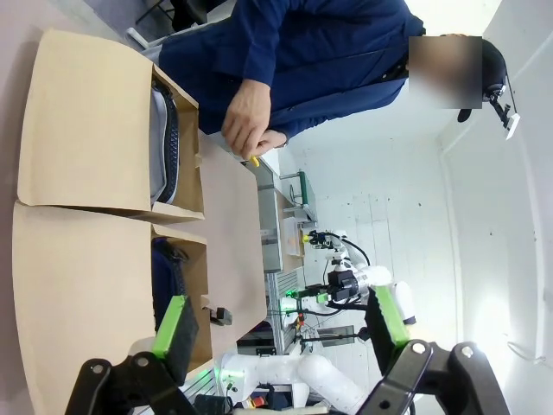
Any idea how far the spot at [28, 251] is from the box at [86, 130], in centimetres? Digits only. 16
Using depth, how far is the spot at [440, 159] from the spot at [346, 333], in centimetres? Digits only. 242
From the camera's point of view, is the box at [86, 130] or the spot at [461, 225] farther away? spot at [461, 225]
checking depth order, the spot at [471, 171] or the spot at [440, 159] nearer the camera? spot at [471, 171]
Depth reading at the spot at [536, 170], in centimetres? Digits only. 183
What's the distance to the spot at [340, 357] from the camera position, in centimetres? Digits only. 317
